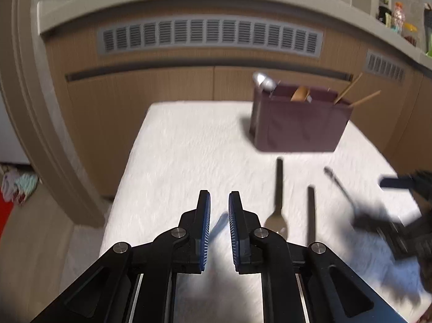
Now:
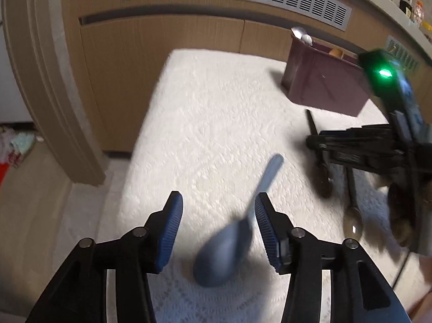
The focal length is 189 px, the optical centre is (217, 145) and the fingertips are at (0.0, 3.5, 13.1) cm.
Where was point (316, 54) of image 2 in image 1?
[275, 103]
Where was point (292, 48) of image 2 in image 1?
[255, 96]
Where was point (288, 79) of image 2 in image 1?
[253, 127]
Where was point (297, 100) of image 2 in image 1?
[265, 147]
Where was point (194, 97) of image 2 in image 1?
[160, 159]
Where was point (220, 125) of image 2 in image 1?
[179, 187]
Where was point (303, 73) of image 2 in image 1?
[263, 123]
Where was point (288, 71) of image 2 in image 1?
[253, 119]
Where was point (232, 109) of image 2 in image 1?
[193, 169]
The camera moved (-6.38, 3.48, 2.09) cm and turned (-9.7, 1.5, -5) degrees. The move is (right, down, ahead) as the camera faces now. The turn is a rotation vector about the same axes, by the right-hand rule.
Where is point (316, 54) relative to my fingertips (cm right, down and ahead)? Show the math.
In image 1: (275, 103)
Lens distortion: too large to triangulate
Depth ≈ 22.5 cm
Right of the camera ≈ 14.5 cm
Down from the camera ≈ -13.4 cm
From the fingertips = (right, down, depth) - fingertips = (14.5, -13.4, 22.5) - (0.0, 3.5, 13.1) = (14.5, -16.9, 9.4) cm
If I closed now, would that point be between the fingertips? no
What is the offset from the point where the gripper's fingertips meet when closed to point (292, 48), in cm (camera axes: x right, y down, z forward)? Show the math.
In image 1: (255, 96)
Lens distortion: too large to triangulate
Depth ≈ 26.3 cm
Right of the camera ≈ 12.4 cm
Down from the camera ≈ -16.0 cm
From the fingertips = (right, down, depth) - fingertips = (12.4, -16.0, 26.3) - (0.0, 3.5, 13.1) = (12.4, -19.5, 13.2) cm
If I closed now, would that point be between the fingertips? no
